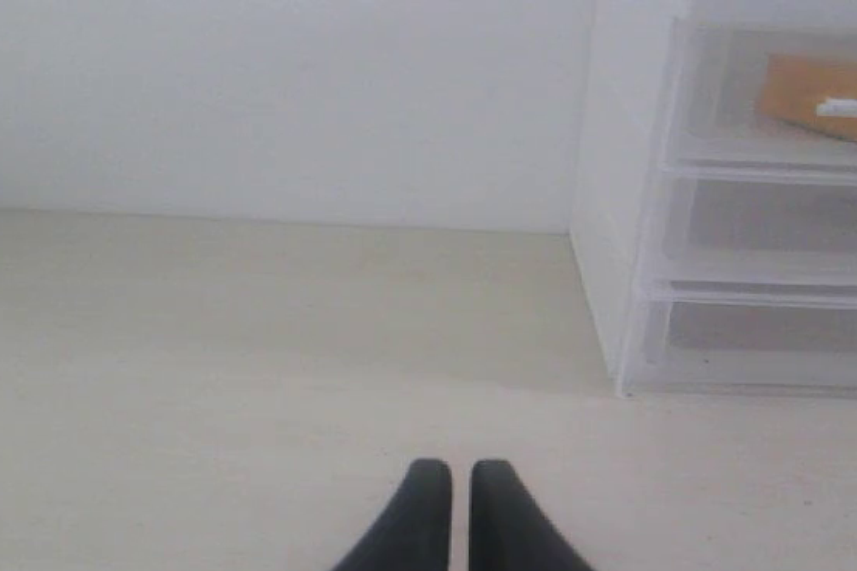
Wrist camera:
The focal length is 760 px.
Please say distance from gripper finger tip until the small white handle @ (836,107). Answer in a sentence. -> I estimate 14.3 inches.
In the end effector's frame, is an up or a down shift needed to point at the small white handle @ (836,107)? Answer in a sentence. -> You'd move up.
